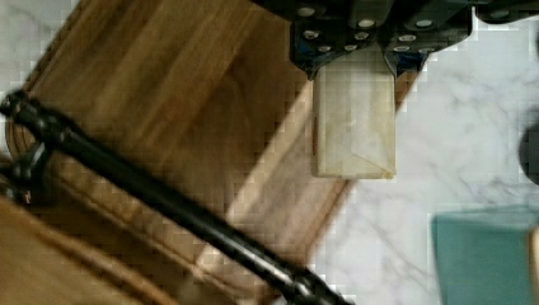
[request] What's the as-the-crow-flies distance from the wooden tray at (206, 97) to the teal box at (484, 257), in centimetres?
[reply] I get 27.9 cm.
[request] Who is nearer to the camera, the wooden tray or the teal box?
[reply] It looks like the teal box is nearer.
